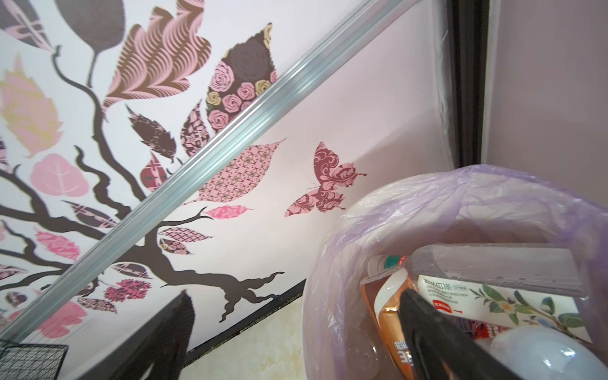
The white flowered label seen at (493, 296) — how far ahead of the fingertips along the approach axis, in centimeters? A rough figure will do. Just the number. 6
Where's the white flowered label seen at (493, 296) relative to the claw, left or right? right
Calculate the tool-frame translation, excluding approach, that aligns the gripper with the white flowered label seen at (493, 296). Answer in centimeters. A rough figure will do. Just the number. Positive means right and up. (18, -8)
